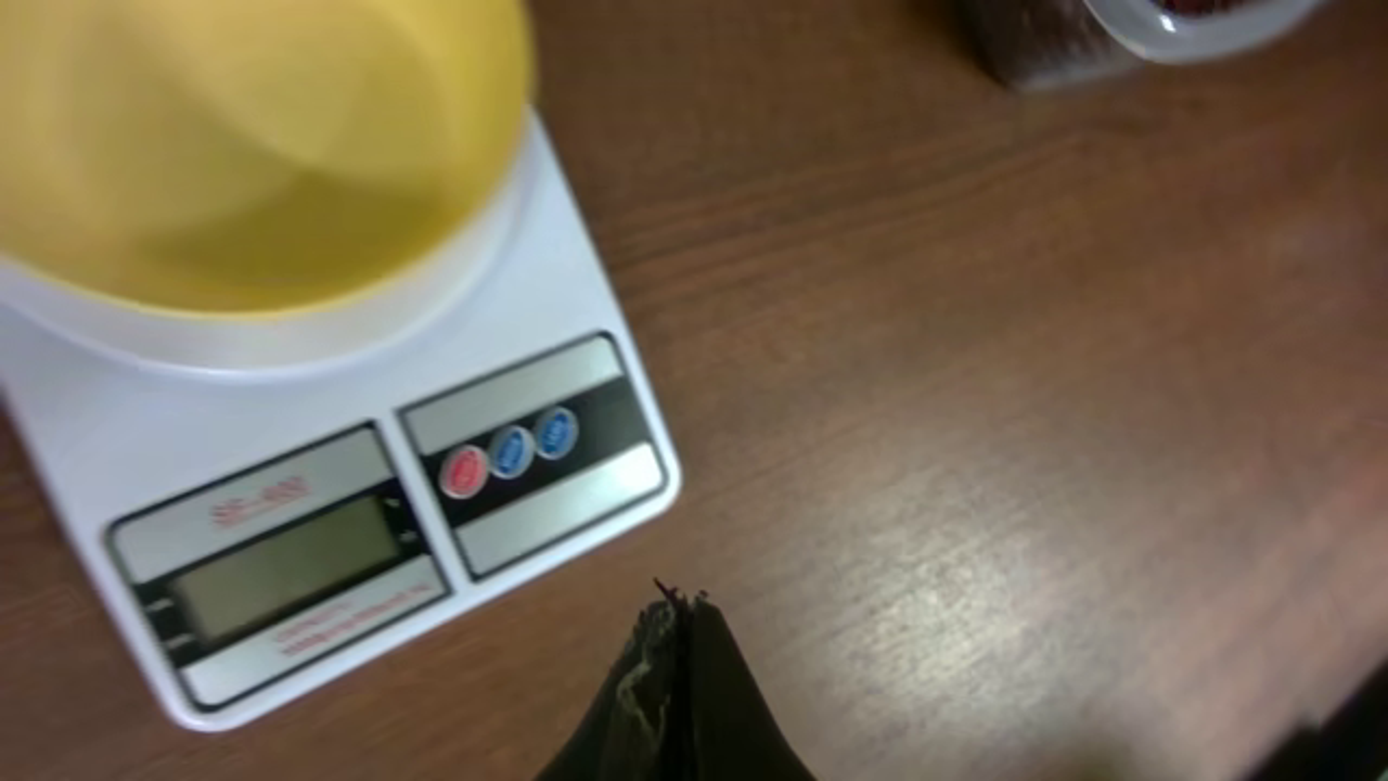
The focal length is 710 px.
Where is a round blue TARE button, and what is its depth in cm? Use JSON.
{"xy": [512, 443], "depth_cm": 21.2}
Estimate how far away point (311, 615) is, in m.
0.190
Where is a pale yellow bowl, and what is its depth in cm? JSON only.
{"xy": [256, 144], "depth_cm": 17.7}
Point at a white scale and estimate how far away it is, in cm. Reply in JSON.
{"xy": [306, 508], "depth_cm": 19.0}
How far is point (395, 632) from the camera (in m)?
0.199
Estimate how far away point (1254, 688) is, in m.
0.338
